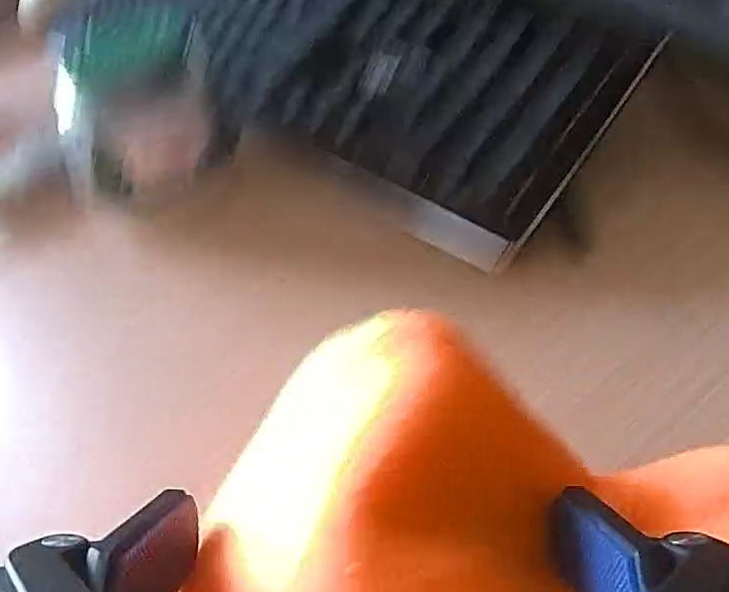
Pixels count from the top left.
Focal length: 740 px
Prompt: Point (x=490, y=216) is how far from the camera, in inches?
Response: 10 inches

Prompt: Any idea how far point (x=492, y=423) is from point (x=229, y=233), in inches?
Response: 8 inches

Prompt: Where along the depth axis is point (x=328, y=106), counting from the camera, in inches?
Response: 12 inches

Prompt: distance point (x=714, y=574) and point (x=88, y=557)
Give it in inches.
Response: 3 inches

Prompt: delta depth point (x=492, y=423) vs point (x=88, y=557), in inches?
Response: 1 inch

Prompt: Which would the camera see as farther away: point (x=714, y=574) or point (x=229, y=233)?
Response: point (x=229, y=233)

